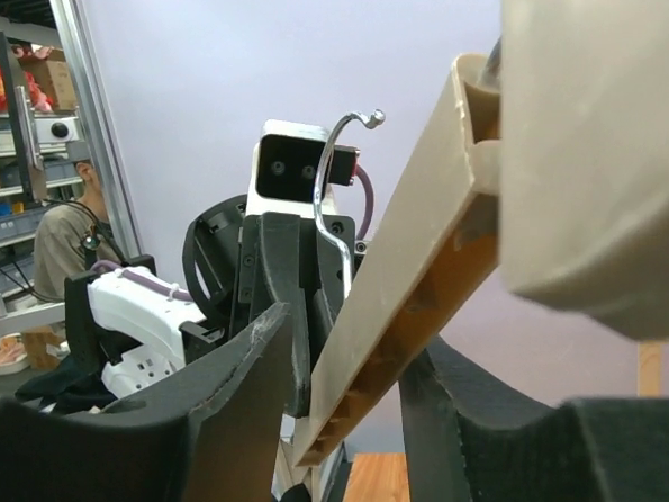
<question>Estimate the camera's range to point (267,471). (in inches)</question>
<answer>4.2 inches</answer>
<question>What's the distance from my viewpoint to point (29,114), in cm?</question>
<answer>68.2 centimeters</answer>
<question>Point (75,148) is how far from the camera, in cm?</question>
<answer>74.8 centimeters</answer>
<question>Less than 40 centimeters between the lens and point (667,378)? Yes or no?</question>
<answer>No</answer>
